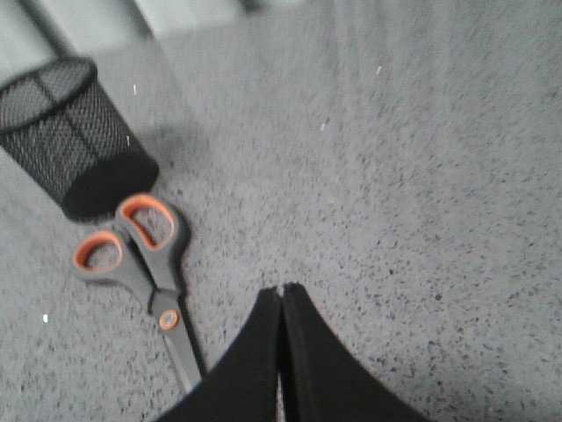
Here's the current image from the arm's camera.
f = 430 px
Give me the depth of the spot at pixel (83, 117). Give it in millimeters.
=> 288 millimeters
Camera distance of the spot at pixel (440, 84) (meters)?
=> 0.336 meters
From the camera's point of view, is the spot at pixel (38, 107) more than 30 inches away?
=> Nope
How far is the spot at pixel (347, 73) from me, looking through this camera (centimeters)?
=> 38.6 centimeters
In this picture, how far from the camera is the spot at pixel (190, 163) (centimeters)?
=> 35.7 centimeters
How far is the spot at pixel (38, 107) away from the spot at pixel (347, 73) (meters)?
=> 0.255 meters
